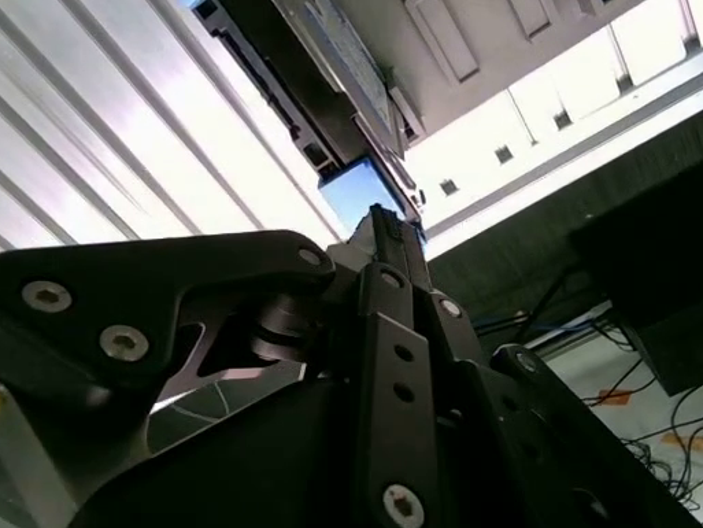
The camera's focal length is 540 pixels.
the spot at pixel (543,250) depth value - 1289 mm
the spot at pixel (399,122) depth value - 262 mm
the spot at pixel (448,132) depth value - 336 mm
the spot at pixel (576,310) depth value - 1371 mm
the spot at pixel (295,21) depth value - 165 mm
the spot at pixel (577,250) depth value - 1285 mm
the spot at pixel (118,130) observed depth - 335 mm
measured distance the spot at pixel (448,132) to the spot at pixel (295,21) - 188 mm
